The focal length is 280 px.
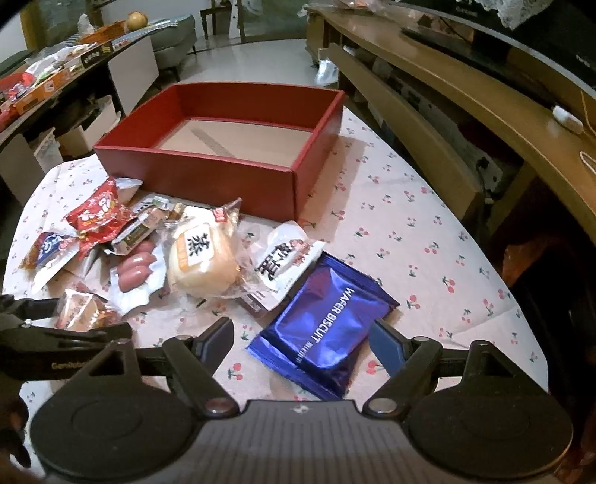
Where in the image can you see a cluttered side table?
[56, 75]

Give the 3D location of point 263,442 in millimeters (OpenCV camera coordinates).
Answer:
(-7, 35, 45)

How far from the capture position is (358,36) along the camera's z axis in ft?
1.324

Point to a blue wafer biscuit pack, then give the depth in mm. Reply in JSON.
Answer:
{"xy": [320, 335], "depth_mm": 201}

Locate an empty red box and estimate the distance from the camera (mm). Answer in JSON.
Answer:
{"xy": [201, 175], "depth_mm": 255}

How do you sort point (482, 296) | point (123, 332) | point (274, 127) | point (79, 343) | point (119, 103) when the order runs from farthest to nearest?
point (119, 103)
point (274, 127)
point (482, 296)
point (123, 332)
point (79, 343)

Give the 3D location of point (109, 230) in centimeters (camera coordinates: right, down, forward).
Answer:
(-19.2, -2.8, 23.1)

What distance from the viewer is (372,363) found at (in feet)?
0.655

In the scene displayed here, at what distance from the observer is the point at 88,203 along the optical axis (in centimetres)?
25.3

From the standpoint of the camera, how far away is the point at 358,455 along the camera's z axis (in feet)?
0.135

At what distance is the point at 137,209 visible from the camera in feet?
0.886

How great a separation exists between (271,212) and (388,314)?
0.145 metres

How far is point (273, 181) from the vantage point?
234 mm

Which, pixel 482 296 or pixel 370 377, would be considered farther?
pixel 482 296

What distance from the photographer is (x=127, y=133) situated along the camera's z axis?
1.052ft

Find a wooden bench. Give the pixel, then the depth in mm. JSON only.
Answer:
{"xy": [447, 112], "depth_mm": 331}

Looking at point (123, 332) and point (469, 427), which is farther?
point (123, 332)

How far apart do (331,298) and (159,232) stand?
183 millimetres

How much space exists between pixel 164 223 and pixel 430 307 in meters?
0.267

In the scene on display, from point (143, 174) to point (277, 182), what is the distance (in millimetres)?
178

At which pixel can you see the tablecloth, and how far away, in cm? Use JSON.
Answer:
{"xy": [410, 242], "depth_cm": 26.6}

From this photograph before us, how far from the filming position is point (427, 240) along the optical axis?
26.8 centimetres
